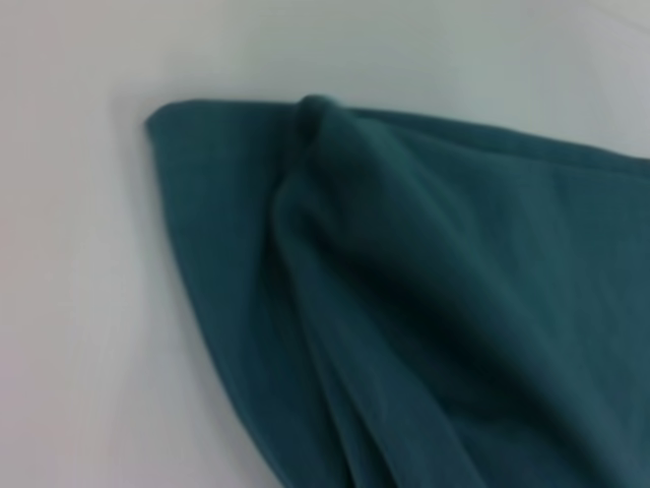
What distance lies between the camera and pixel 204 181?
8.88 inches

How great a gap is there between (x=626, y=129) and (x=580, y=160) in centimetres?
5.8

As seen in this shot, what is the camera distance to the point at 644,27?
432 millimetres

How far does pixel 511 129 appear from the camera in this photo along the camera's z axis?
326 millimetres

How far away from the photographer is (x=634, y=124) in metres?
0.386

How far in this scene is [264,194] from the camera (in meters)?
0.237

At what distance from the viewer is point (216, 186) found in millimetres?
227

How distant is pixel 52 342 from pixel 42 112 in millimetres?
75

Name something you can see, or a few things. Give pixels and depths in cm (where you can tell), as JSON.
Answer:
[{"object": "table", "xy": [72, 304], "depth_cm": 18.9}, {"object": "blue shirt", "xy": [428, 304]}]

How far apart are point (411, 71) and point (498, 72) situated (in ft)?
0.206

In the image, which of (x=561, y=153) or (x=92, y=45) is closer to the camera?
(x=92, y=45)

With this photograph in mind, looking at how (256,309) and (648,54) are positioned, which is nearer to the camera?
(256,309)

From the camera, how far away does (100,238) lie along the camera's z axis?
7.79 inches

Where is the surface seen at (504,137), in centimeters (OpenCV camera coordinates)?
(9.6, -5.6, 31.9)

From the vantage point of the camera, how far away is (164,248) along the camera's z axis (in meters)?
0.209

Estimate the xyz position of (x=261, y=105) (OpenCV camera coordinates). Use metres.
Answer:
(-0.023, -0.057, 0.248)

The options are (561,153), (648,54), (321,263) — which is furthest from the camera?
(648,54)

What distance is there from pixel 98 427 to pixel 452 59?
242 millimetres
